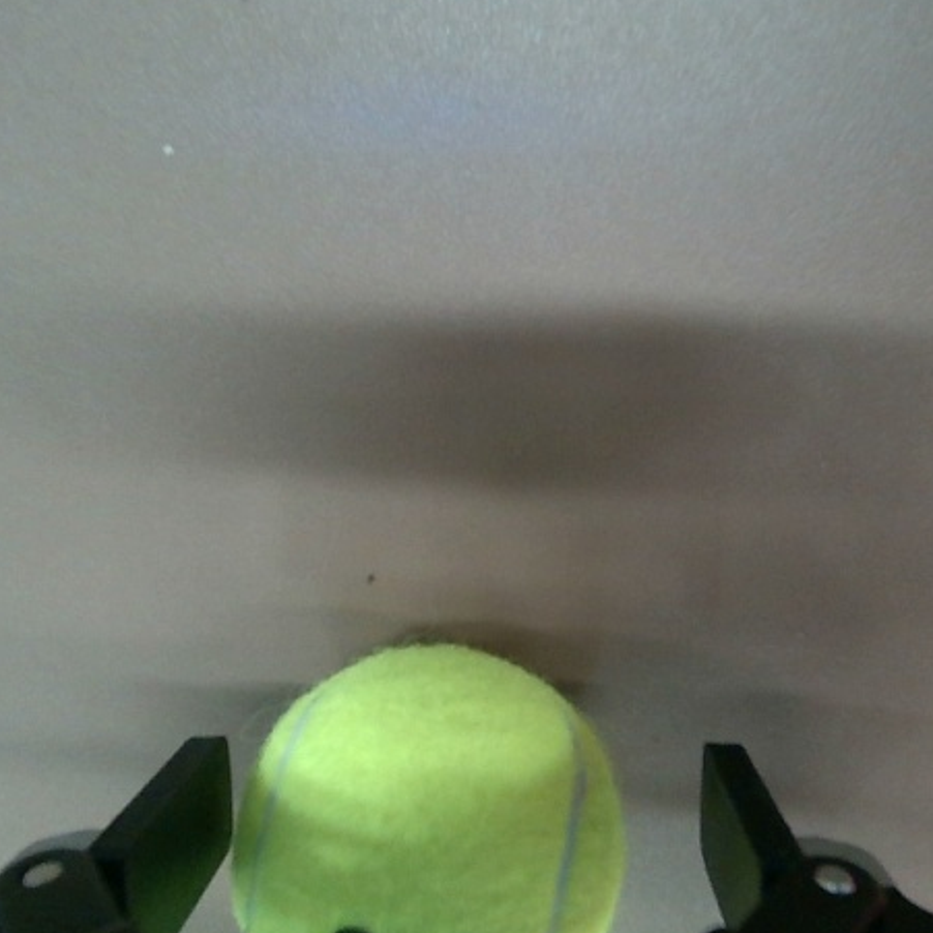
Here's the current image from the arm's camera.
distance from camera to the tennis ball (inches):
5
